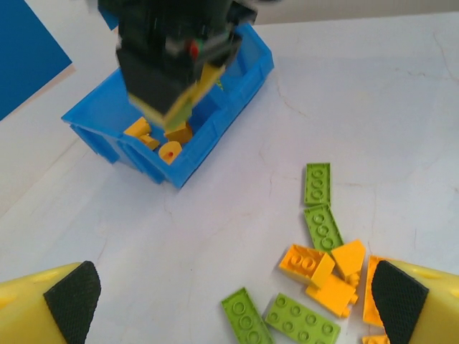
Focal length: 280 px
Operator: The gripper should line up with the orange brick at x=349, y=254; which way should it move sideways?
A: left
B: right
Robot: B: right
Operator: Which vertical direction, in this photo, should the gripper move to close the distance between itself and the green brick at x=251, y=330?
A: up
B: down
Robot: B: down
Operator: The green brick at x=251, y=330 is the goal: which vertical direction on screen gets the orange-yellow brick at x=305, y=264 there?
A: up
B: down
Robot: B: down
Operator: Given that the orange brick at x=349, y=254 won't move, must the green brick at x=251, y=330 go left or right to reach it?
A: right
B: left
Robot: A: right
